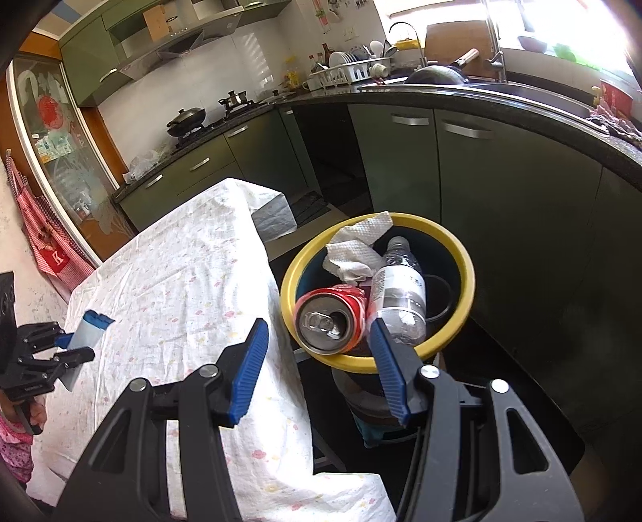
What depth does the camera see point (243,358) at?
8.7 cm

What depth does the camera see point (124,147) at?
143.3 cm

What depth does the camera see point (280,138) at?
153.9 cm

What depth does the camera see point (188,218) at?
47.0 cm

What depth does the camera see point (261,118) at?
141.2 cm

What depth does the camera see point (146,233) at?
47.9 cm

